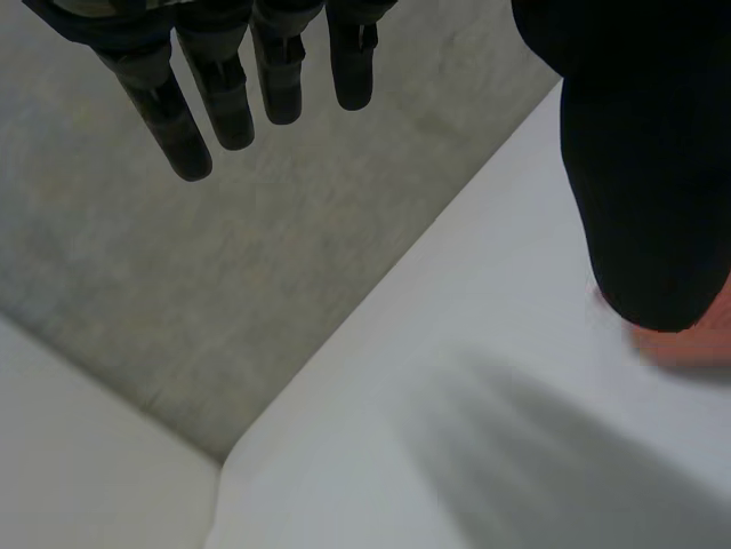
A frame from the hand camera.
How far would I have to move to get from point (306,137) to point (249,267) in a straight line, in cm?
20.2
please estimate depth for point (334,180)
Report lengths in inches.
25.9
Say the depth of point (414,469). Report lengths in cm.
31.8
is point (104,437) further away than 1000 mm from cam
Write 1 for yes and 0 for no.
0
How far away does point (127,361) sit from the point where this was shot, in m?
0.631
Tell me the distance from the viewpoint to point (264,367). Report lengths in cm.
67.6
